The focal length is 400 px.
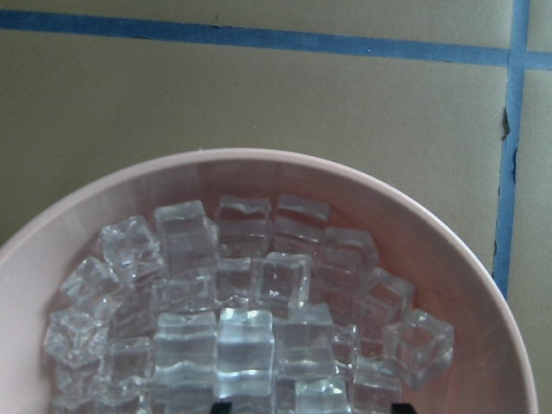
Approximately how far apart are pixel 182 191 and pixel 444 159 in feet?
0.506

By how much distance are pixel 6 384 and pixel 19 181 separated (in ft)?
0.351

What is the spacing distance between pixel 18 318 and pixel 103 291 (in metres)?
0.031

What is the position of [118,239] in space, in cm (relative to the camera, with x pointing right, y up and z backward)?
(-6.5, -1.4, -16.3)

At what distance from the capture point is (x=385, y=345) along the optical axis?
178mm

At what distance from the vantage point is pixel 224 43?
217mm

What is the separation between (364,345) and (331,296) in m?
0.027

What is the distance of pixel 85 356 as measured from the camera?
17.1cm

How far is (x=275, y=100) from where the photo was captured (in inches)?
8.70

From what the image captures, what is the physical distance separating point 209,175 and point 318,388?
99 mm

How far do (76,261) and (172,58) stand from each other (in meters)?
0.118

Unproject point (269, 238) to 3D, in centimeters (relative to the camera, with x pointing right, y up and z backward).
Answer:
(-0.3, -1.4, -17.6)

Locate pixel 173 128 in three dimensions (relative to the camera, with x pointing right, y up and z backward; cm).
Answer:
(-5.6, 4.2, -21.8)

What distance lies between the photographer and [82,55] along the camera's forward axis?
212 millimetres

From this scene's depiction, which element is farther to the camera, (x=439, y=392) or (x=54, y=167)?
(x=54, y=167)

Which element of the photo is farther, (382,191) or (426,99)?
(426,99)

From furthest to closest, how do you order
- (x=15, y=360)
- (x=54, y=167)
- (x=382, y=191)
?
1. (x=54, y=167)
2. (x=15, y=360)
3. (x=382, y=191)

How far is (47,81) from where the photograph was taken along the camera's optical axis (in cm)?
21.1

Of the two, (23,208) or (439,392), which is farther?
(23,208)

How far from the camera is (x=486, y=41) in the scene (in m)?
0.229

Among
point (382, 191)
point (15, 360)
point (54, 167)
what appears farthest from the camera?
point (54, 167)

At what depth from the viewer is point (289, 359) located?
0.549ft

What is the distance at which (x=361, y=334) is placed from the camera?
18.0cm
